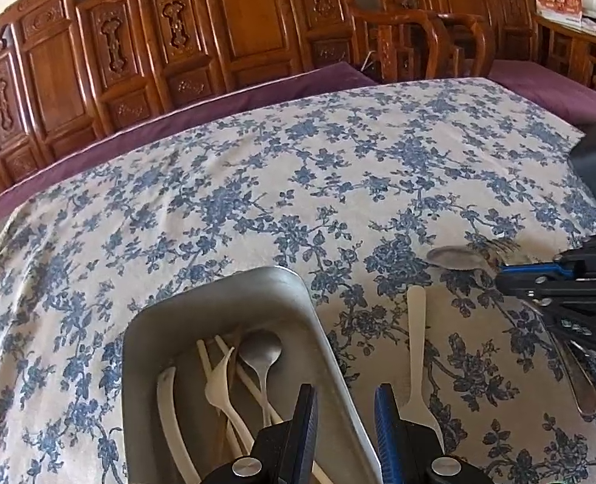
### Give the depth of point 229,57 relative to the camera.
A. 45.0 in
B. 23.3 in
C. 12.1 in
A

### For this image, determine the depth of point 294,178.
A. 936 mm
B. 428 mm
B

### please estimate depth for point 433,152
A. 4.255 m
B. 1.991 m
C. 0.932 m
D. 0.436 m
D

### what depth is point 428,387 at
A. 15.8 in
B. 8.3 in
B

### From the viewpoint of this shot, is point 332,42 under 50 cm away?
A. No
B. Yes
A

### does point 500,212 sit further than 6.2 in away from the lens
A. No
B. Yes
B

